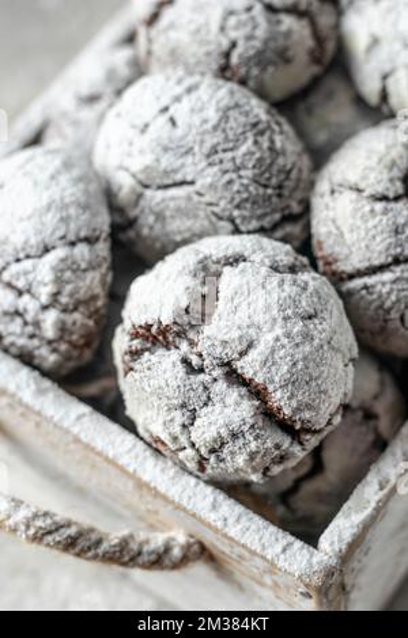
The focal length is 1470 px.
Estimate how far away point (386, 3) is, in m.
0.34
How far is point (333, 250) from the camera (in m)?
0.32
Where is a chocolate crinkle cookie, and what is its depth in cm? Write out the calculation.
Location: (234, 359)
Edge pixels: (215, 239), (253, 481)
Size in pixels = sqrt((253 - 215)^2 + (481 - 239)^2) = 245 px
True size ≈ 5.0 cm
Depth = focal length * true size / size in pixels = 1470 * 5.0 / 245 = 30.0 cm
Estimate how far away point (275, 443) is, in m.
0.30
